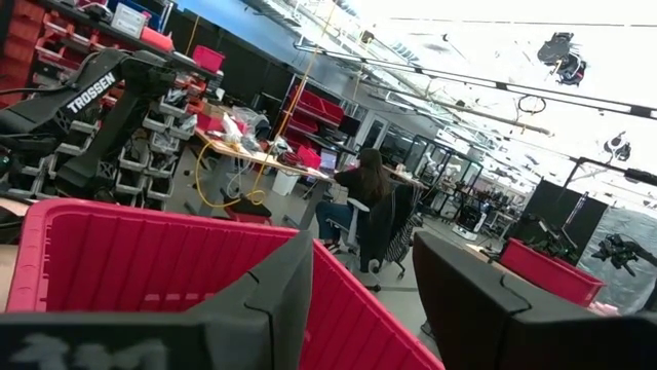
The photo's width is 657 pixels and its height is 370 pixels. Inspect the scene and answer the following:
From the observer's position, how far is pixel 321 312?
0.592m

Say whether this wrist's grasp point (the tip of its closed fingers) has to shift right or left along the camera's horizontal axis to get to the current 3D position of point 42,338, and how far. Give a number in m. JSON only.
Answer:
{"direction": "left", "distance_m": 0.041}

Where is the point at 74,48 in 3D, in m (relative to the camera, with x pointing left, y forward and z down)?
(1.418, 1.822, -0.765)

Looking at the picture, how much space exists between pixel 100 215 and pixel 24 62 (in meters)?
2.077

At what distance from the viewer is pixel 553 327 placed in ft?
0.158

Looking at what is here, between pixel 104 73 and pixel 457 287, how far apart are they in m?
0.680

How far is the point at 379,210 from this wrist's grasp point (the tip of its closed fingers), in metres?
2.689

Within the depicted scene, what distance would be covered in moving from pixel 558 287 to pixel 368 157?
5.684 feet

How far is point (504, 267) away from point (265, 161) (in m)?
1.968

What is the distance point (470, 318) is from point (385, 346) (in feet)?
1.534

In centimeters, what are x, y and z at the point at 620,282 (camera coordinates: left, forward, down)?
(-234.3, 265.2, 76.8)

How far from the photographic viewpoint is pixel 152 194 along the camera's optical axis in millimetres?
2252

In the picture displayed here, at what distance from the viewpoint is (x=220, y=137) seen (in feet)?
8.270

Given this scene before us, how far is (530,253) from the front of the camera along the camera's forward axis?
2375mm

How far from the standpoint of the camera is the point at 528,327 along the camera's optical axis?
5.3cm

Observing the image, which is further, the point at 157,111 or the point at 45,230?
the point at 157,111

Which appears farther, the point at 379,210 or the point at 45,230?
the point at 379,210

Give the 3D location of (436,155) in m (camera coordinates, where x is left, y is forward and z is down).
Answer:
(-1.734, 5.391, -0.505)

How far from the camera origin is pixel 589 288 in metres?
2.149

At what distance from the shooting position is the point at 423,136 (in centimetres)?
548.4

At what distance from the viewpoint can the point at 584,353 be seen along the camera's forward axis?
0.141 ft

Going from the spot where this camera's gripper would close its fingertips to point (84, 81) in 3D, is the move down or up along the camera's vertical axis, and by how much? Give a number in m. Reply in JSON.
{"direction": "up", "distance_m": 0.193}

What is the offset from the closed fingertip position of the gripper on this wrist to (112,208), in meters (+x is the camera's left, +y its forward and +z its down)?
(0.307, 0.339, 0.010)

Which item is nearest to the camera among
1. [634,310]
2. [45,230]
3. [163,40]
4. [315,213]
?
[45,230]

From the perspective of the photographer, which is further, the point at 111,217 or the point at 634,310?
the point at 634,310

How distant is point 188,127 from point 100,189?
5.483 ft

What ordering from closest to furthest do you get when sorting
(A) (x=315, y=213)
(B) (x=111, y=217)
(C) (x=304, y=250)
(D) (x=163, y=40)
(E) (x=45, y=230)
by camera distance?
(C) (x=304, y=250), (E) (x=45, y=230), (B) (x=111, y=217), (D) (x=163, y=40), (A) (x=315, y=213)
